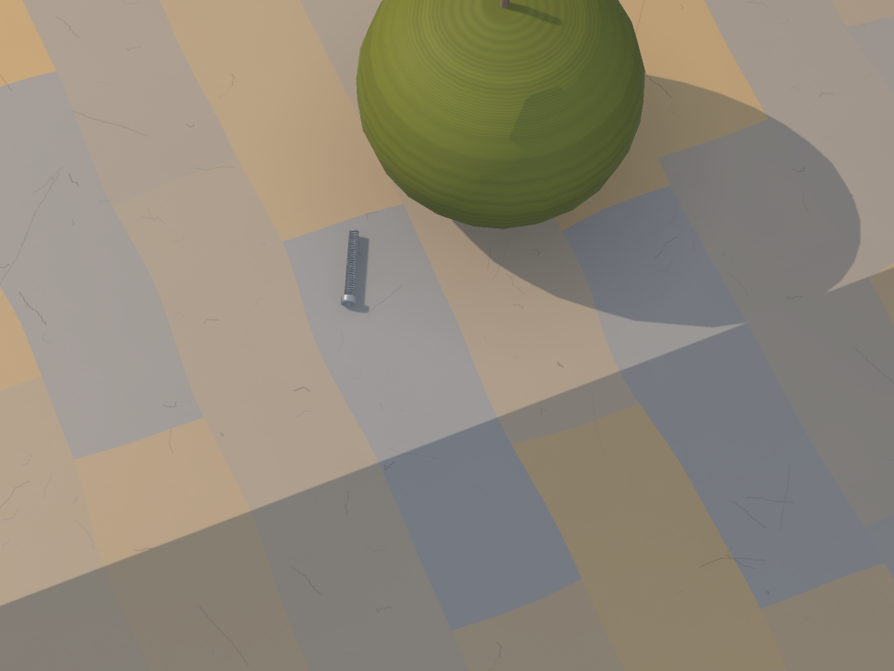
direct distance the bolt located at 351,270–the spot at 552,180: 7.2 cm
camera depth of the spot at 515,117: 60.1 cm
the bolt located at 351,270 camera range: 65.0 cm
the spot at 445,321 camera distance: 64.6 cm
